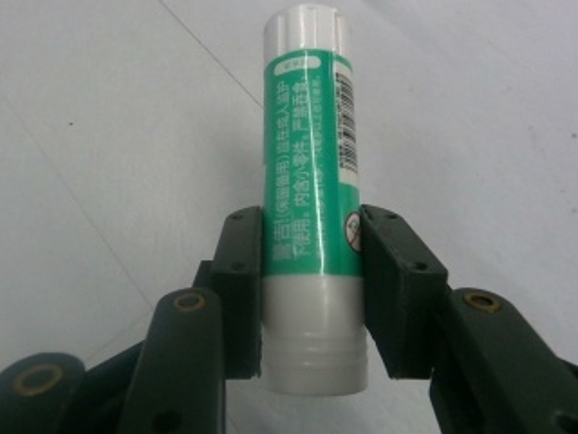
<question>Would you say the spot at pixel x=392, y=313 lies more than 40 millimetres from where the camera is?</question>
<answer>Yes.</answer>
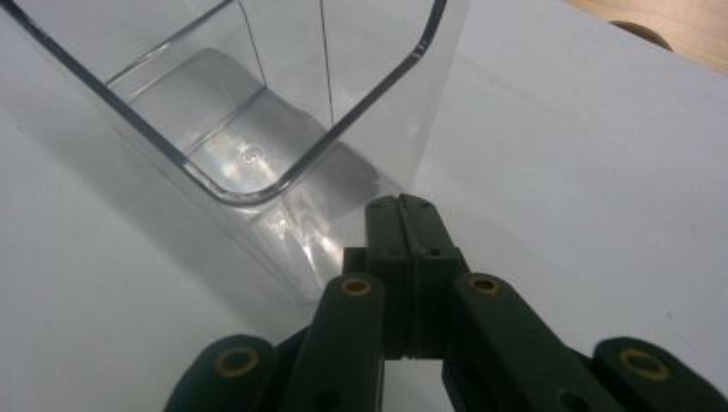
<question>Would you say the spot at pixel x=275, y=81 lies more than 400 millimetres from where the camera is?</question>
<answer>No.</answer>
